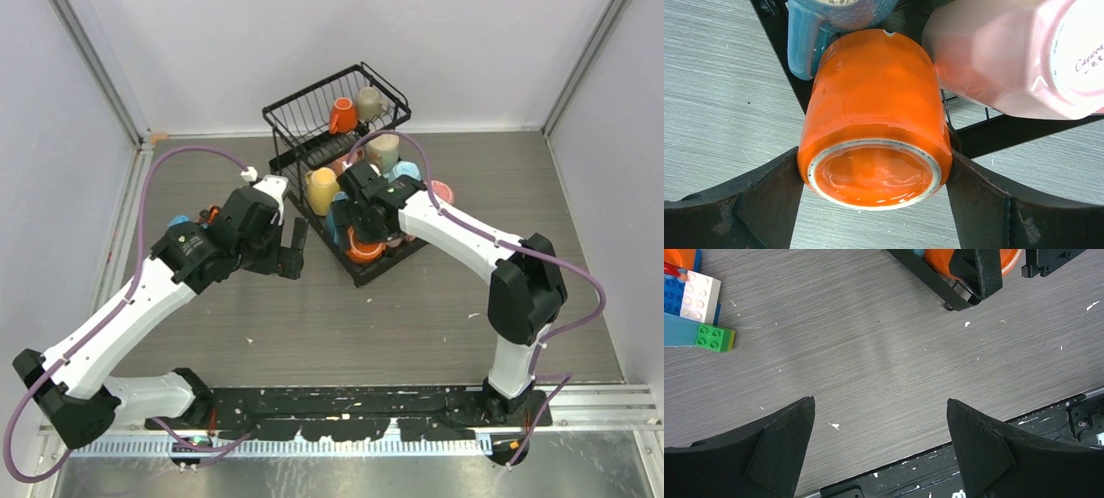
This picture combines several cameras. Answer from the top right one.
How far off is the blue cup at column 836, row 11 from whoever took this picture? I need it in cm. Maybe 11.3 cm.
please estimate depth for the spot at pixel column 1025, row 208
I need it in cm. Depth: 6.6 cm.
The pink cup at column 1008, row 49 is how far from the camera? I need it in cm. I'd say 10.0 cm.
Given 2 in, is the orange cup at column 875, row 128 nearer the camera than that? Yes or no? No.
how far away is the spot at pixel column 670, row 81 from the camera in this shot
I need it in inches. I'd say 9.4 in.
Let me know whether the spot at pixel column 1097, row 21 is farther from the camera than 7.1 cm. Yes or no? Yes.
